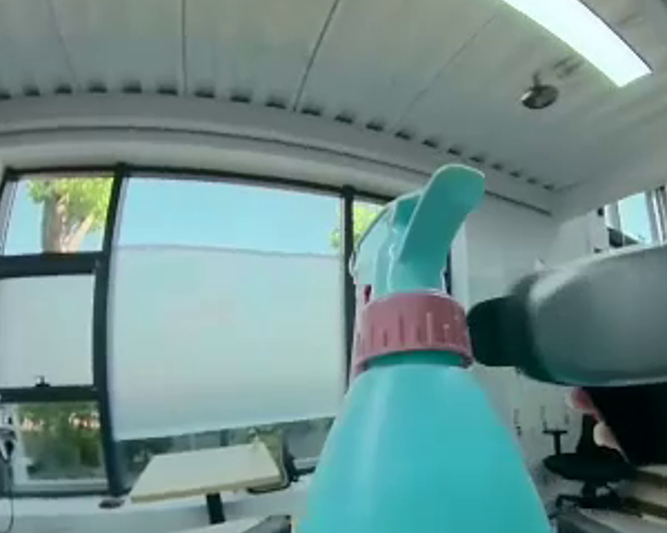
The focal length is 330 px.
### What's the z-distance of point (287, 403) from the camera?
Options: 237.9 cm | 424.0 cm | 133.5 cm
237.9 cm

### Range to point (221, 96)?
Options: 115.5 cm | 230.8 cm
230.8 cm

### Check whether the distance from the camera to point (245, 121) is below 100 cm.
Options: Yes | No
No

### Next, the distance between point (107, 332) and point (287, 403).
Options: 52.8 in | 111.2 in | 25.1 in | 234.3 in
52.8 in

